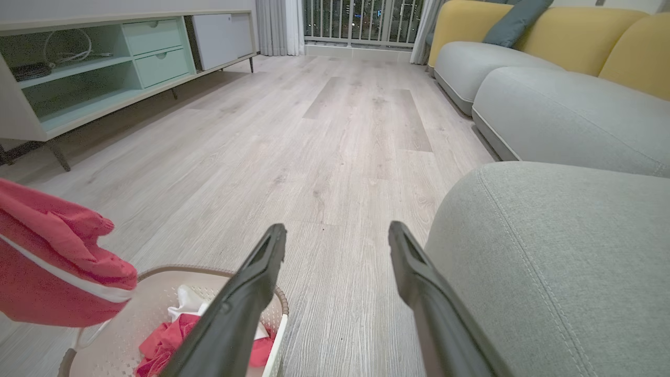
Can you tell me whether point (323, 41) or the seat at (550, 272) is closer to the camera?
seat at (550, 272)
Give the depth of point (373, 160) relative to the camera. (in m)
1.21
In this image, which is closer: point (266, 51) or point (505, 65)?
point (505, 65)
Depth estimate for point (267, 34), please. (in m)
3.40
Estimate the real-world distance between the seat at (550, 272) and point (505, 65). (in m)
1.63
Estimate how far from the lens point (485, 299) is. (in m)
0.31
Find the distance between point (266, 51) and point (323, 41). (in m)
0.92
Where along the depth axis is point (478, 96), counting from the camera (m)?
1.51
